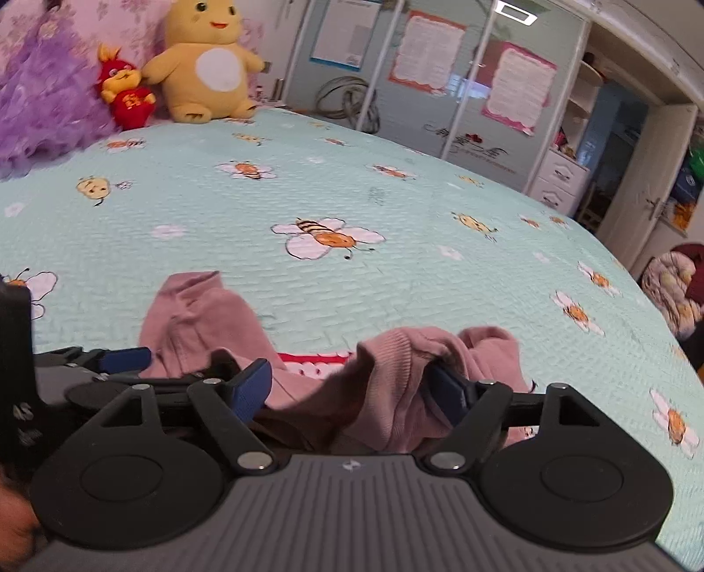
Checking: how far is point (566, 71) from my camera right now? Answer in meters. Point (566, 71) sits 1.61m from the camera.
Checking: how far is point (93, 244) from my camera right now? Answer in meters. Point (93, 244) sits 0.35m from the camera.
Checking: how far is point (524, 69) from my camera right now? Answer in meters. Point (524, 69) sits 1.72m from the camera.
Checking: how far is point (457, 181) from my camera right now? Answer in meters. Point (457, 181) sits 1.18m from the camera.
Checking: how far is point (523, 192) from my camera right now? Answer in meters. Point (523, 192) sits 2.18m from the camera.
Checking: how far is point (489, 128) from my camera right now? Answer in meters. Point (489, 128) sits 2.04m from the camera.
